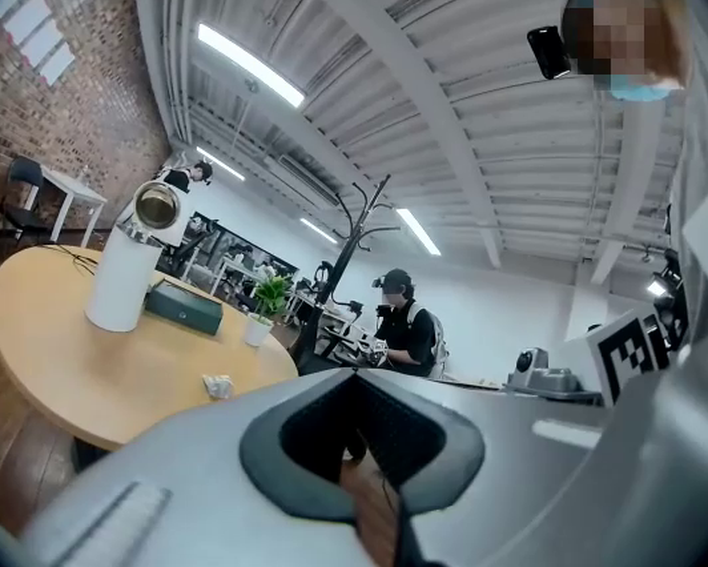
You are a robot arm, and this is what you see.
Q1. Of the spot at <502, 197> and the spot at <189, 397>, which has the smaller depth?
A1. the spot at <189, 397>

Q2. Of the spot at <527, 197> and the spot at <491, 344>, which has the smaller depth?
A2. the spot at <527, 197>

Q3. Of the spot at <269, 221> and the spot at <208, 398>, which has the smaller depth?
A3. the spot at <208, 398>

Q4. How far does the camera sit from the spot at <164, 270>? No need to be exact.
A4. 5 feet

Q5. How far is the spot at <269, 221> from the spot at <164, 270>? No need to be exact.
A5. 12 feet

